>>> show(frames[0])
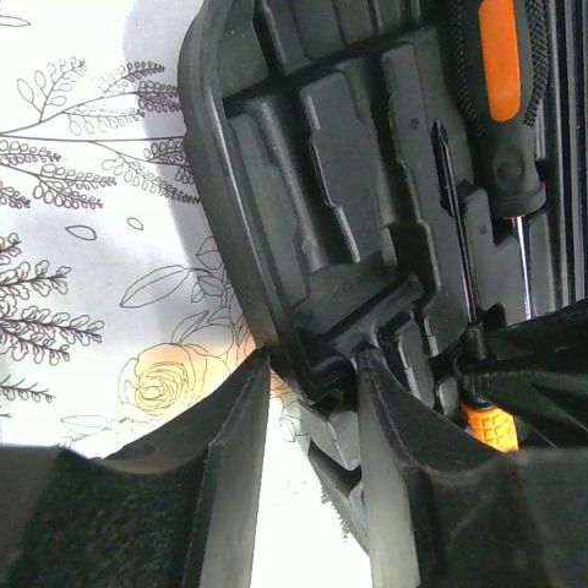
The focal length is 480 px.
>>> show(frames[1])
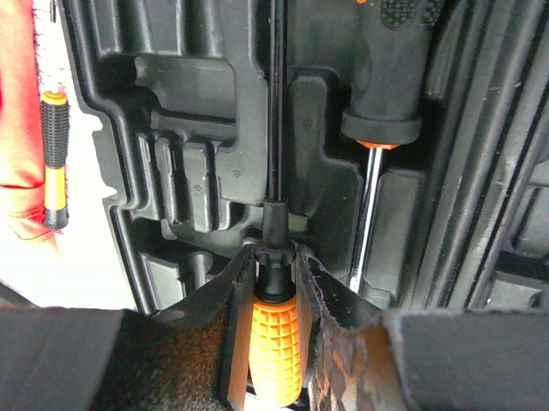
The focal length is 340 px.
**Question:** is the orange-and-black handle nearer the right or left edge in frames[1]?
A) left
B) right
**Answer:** A

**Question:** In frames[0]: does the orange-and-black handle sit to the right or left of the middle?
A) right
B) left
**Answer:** A

